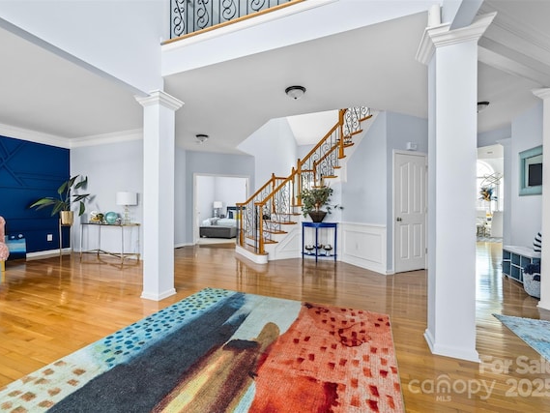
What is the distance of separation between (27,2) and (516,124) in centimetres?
648

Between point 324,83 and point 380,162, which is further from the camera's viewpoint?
point 380,162

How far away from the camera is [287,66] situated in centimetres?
283

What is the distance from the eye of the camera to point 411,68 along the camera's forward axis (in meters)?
2.88

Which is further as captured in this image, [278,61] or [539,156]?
[539,156]

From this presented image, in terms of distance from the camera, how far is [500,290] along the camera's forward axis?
3483 mm

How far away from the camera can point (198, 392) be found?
158 centimetres

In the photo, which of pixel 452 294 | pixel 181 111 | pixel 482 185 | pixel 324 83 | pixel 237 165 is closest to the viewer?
pixel 452 294

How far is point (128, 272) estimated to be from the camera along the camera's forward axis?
4.38 m

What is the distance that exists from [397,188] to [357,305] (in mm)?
2369

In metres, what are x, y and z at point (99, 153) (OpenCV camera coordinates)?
(-4.02, -1.21, 5.74)

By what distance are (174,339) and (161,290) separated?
1122mm

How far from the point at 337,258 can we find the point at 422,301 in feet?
7.30

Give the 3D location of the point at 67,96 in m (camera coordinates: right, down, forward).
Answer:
(-2.90, -1.54, 3.50)

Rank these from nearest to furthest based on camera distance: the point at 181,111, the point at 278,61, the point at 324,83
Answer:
the point at 278,61, the point at 324,83, the point at 181,111

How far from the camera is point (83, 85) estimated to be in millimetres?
3174

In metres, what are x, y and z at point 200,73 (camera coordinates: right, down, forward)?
(-0.88, -1.57, 2.98)

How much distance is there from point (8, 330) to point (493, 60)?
213 inches

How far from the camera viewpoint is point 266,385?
64.5 inches

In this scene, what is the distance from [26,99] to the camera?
3591mm

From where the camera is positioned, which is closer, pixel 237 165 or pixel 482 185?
pixel 237 165

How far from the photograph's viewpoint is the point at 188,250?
6.45 metres

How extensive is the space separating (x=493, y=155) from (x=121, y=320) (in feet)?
33.0
